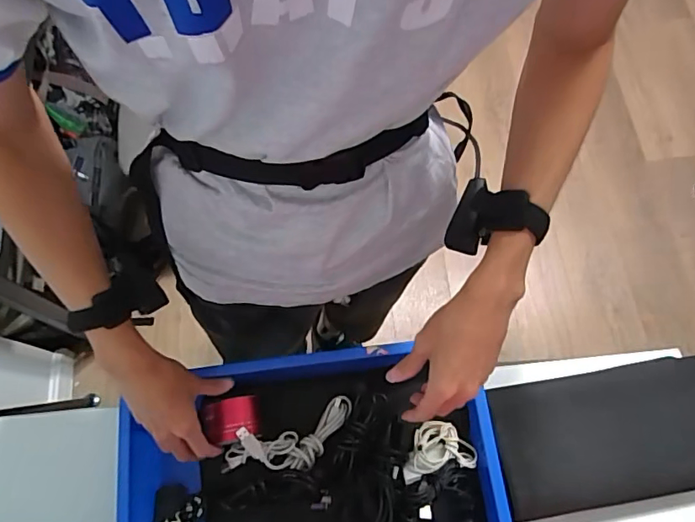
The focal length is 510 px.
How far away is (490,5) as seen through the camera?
285 millimetres

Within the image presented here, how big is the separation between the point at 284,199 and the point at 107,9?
0.240 m

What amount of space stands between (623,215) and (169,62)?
64.90 inches

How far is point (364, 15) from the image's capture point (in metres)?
0.264

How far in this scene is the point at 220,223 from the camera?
1.616ft

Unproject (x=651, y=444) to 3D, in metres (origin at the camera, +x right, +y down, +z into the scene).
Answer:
(0.381, 0.230, 0.636)

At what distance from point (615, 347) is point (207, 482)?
1232mm

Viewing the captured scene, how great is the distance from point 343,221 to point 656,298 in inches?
56.68

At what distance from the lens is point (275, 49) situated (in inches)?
12.59

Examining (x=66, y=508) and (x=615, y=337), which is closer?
(x=66, y=508)

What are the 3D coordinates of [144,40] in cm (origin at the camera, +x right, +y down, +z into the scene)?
(-10.5, -11.3, 26.1)

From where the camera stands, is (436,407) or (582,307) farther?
(582,307)

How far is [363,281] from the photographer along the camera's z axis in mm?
594

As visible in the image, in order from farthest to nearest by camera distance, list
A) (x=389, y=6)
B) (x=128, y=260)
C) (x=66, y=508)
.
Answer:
1. (x=66, y=508)
2. (x=128, y=260)
3. (x=389, y=6)

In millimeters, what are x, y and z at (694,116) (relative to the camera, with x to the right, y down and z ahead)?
(1213, -505, 1773)

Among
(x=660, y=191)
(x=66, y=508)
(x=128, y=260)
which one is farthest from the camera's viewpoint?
(x=660, y=191)

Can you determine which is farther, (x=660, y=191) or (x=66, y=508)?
(x=660, y=191)

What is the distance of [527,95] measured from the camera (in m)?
0.450

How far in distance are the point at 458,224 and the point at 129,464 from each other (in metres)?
0.466

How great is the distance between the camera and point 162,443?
55.4 centimetres

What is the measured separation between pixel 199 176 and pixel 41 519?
1.718 ft

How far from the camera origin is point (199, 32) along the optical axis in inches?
9.79

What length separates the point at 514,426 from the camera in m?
0.643
